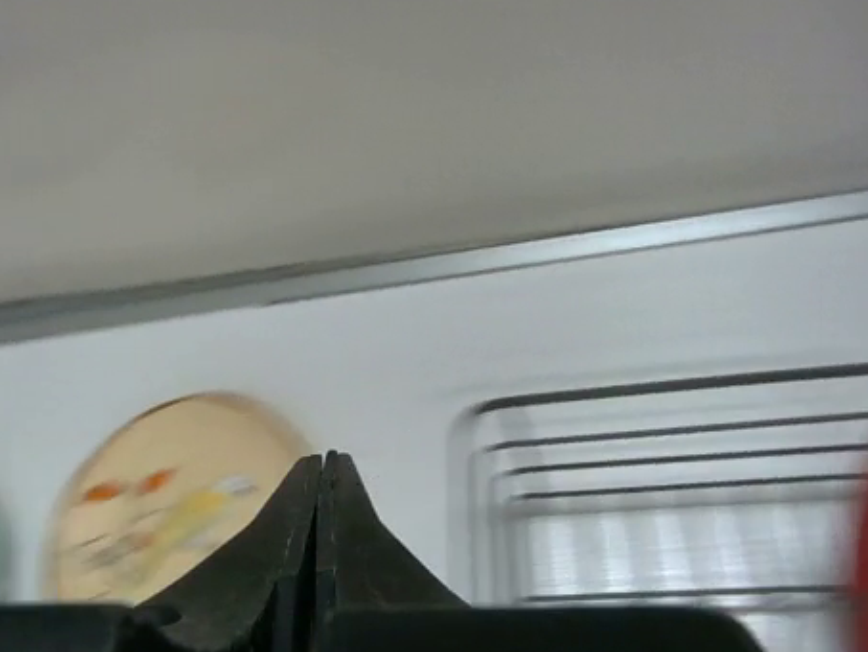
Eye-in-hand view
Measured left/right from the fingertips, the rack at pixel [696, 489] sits 0.212 metres to the right.
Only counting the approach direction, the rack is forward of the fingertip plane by 0.155 metres.
